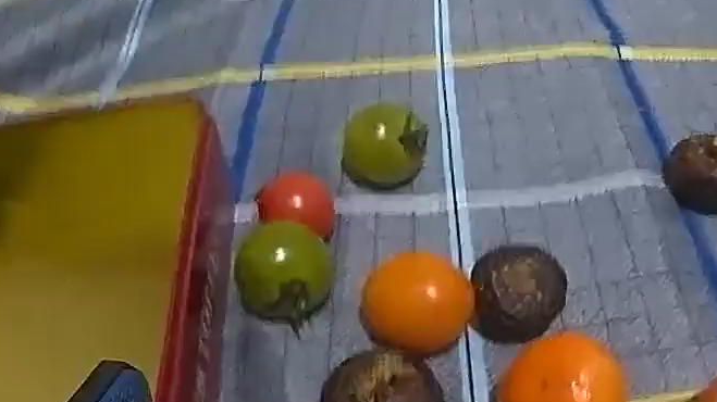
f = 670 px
Give your best guess for how wide the green tomato @ column 384, row 135 is. Tell me briefly. 35 mm, roughly.
Can you tell me whether the orange fruit @ column 559, row 394 or the red tomato @ column 299, row 198 is closer to the camera? Tell me briefly. the orange fruit
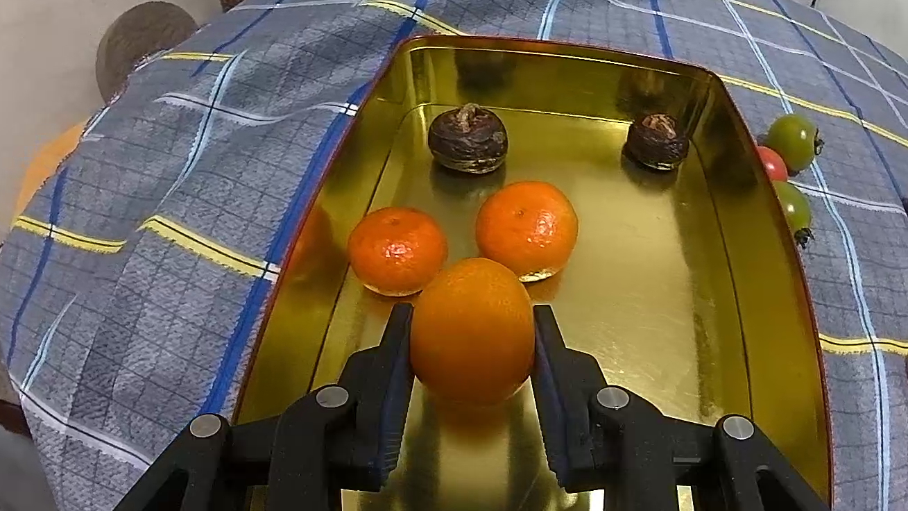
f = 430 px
Give your best guess for how wide the orange @ column 474, row 319 is. Tell me briefly. 30 mm, roughly.
Can you tell me whether the orange @ column 474, row 319 or the gold tin tray is closer to the camera? Tell me briefly. the orange
